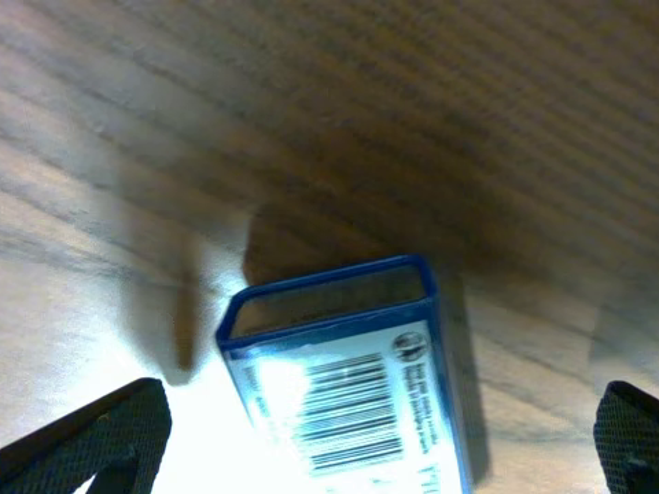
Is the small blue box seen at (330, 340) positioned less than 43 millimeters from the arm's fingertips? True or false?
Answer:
True
